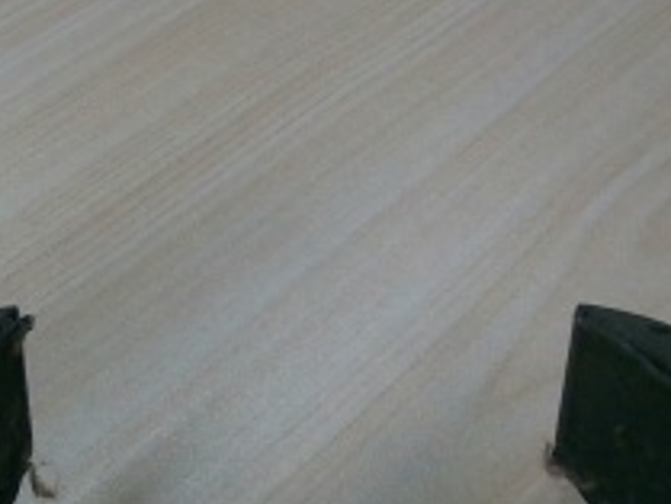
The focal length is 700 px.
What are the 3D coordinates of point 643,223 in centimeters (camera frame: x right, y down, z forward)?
(6.5, -0.6, 15.8)

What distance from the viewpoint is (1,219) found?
146 millimetres

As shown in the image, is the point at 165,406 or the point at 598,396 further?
the point at 165,406

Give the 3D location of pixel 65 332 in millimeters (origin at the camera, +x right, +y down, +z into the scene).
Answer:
(-54, 16, 133)

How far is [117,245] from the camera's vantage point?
5.71 inches

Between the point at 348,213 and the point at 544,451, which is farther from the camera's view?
the point at 348,213

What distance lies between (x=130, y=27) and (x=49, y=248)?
7.1 cm

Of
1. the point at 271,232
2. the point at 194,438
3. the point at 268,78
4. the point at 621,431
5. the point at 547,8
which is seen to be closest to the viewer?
the point at 621,431

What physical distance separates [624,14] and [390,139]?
7.7cm

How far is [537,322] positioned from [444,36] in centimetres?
8.3

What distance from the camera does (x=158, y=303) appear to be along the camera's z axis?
13.8 centimetres

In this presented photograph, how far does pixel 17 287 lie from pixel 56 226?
0.054ft

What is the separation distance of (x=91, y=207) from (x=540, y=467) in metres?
0.10

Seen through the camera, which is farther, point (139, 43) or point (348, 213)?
point (139, 43)

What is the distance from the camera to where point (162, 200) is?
0.15 meters

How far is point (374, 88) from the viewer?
0.576ft

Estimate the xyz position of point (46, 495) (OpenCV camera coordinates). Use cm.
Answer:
(-5.1, 4.3, 11.5)

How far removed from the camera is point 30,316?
0.438 feet

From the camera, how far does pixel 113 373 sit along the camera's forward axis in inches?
5.07

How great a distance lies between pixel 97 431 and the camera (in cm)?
12.3

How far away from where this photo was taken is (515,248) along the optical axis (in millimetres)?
152

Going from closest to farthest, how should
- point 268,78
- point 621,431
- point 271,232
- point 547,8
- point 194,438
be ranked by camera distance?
point 621,431
point 194,438
point 271,232
point 268,78
point 547,8

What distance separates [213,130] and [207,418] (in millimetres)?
72
